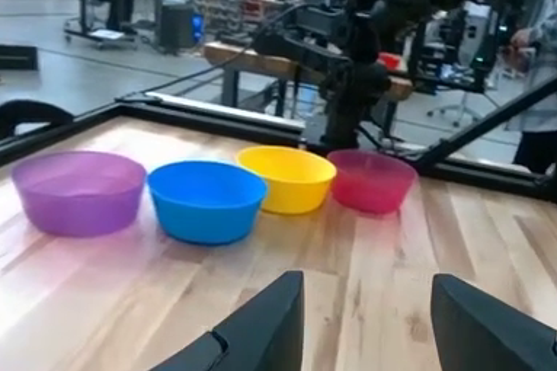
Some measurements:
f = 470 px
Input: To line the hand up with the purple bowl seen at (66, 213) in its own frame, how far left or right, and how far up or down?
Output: Go 24.7 centimeters left and 8.3 centimeters down.
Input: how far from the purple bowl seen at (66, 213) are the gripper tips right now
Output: approx 40.0 centimeters
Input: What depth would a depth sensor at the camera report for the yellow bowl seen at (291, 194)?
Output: It's roughly 54.3 centimeters from the lens.
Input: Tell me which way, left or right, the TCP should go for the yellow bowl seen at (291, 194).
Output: Should be left.
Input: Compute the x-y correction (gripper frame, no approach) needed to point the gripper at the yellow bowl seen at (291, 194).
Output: It's 5.2 centimeters left and 10.2 centimeters down.
